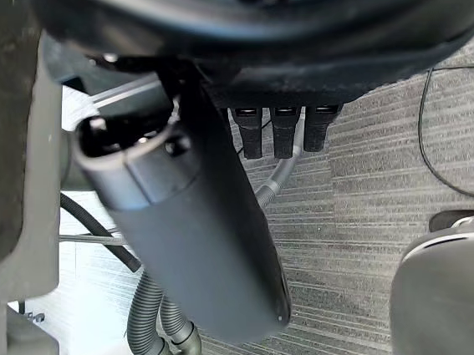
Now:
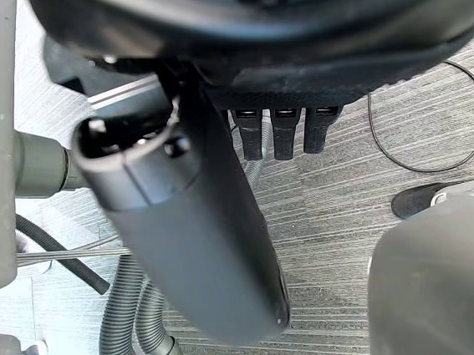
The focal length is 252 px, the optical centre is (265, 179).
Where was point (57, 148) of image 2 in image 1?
hidden
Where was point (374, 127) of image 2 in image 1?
[423, 138]
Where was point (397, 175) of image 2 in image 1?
[440, 194]
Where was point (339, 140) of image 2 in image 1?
[381, 147]
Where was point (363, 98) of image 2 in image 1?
[414, 105]
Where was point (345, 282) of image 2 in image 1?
[366, 293]
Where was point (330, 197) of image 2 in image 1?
[362, 206]
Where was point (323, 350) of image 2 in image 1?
[334, 352]
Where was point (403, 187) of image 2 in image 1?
[444, 208]
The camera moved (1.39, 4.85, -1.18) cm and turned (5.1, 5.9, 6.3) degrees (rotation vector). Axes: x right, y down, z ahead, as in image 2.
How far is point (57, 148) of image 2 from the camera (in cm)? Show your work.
Match in image 1: hidden, so can't triangulate
Depth ≈ 29.9 cm
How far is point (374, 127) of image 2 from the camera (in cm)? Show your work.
Match in image 1: (423, 138)
Lens distortion: small
With the camera's turn undone = (423, 138) rotated by (-5.1, -5.9, -6.3) degrees = (383, 148)
Shift in y = 148 - 127 = 21 px
Pixels from centre = 148 - 179 = -31 px
Depth = (focal length × move down - pixels from centre × move ahead) / shift = (252 × 4.85 - (-31) × (-1.18)) / 21 = (1222.2 - 36.58) / 21 = 1185.62 / 21 = 56.5 cm
